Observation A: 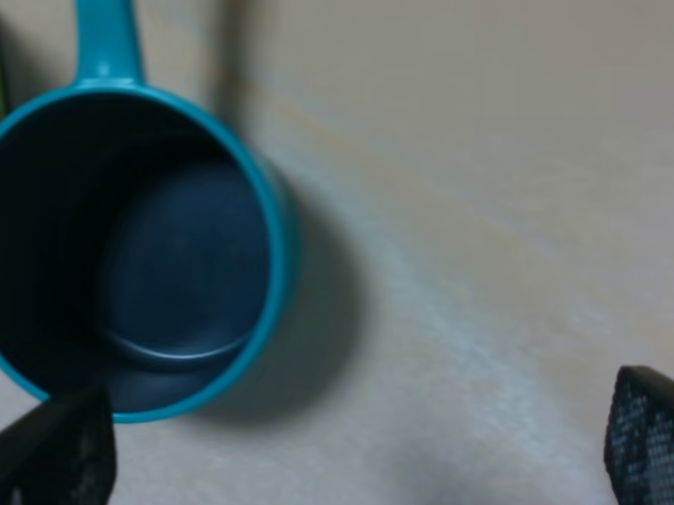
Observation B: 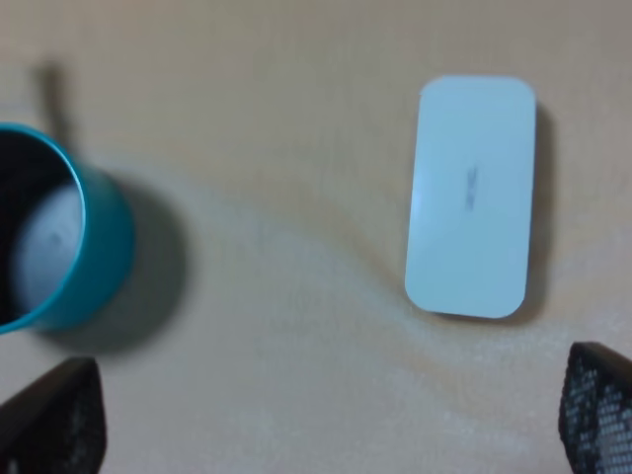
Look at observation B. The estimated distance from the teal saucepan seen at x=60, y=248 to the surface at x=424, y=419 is 24.0 cm.
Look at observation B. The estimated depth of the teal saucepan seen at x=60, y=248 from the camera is 37.5 cm.
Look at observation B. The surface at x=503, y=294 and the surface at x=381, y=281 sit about 6.8 cm from each other.
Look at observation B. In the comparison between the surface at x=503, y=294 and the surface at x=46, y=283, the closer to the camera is the surface at x=503, y=294.
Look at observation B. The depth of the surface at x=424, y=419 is 33.0 cm.
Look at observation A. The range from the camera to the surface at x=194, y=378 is 24.8 cm.
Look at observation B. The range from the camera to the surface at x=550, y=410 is 32.2 cm.
